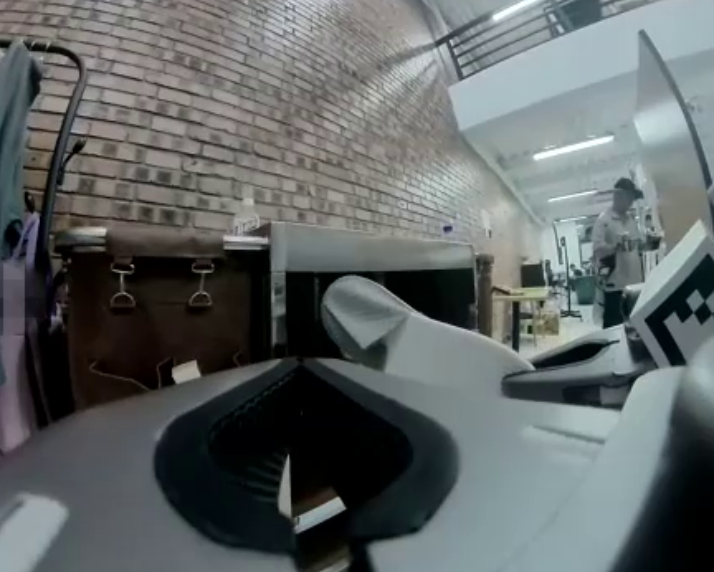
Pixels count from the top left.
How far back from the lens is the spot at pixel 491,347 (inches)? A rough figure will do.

9 inches

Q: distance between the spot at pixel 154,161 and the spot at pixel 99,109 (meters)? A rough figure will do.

0.25 meters

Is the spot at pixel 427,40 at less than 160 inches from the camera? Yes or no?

Yes

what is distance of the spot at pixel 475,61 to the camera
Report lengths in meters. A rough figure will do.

2.43 meters

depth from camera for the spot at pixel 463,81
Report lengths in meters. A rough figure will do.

2.32 meters

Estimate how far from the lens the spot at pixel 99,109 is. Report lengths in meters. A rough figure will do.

0.36 meters

